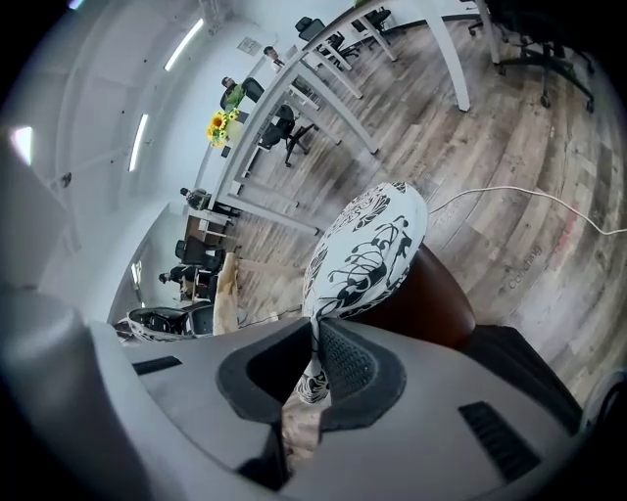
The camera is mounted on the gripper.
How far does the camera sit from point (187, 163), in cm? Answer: 317.6 centimeters
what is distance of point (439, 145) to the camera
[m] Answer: 0.584 meters
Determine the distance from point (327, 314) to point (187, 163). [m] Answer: 5.398 meters
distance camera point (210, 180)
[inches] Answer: 151.5 inches
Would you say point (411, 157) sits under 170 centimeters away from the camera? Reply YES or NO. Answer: YES
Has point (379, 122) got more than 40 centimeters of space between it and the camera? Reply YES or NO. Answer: YES
